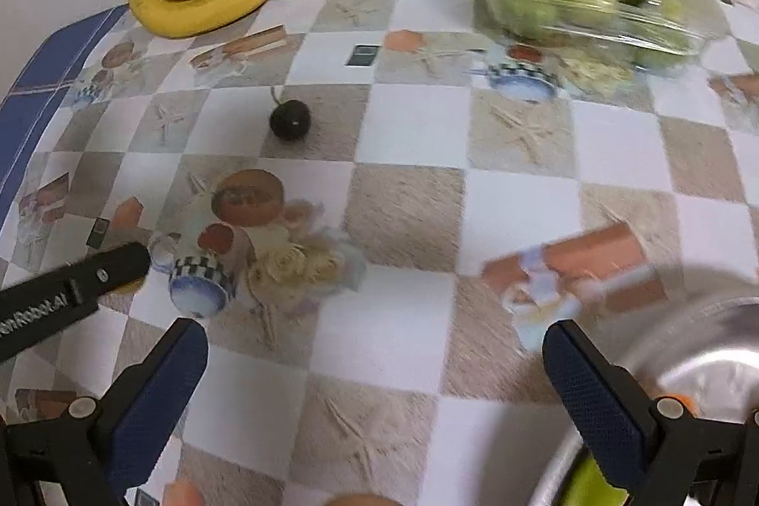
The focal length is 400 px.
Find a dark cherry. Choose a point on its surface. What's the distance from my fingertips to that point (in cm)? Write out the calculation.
Where the fingertips would meet: at (375, 318), depth ≈ 12.9 cm
Dark cherry: at (292, 119), depth ≈ 24.5 cm
Forward = object depth − fingertip depth = 24.5 − 12.9 = 11.6 cm
Right of the fingertips ≈ -5.1 cm
Down from the fingertips ≈ -9.2 cm
Total distance = √(forward² + right² + down²) = √(11.6² + (-5.1)² + (-9.2)²) = 15.7 cm
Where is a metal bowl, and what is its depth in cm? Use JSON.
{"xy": [691, 359], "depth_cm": 14.7}
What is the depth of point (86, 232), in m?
0.263
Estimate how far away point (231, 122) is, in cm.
27.7
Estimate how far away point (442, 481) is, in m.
0.157
